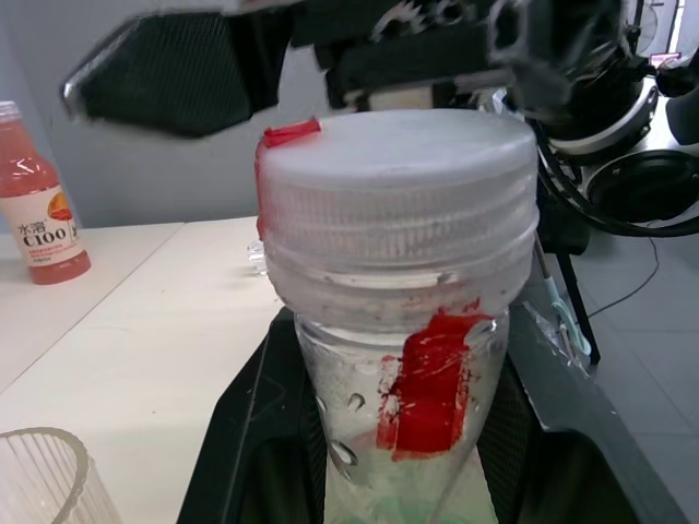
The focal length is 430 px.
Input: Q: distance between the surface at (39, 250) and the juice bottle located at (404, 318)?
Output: 556 millimetres
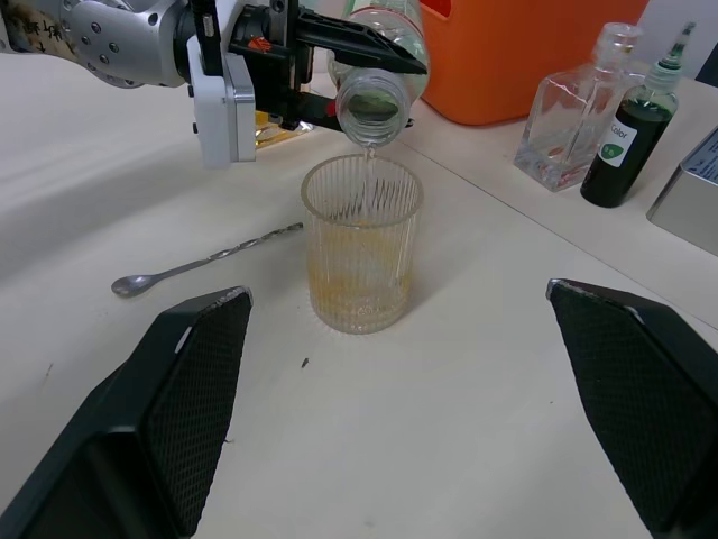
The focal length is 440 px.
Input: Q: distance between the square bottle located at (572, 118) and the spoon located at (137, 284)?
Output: 365 millimetres
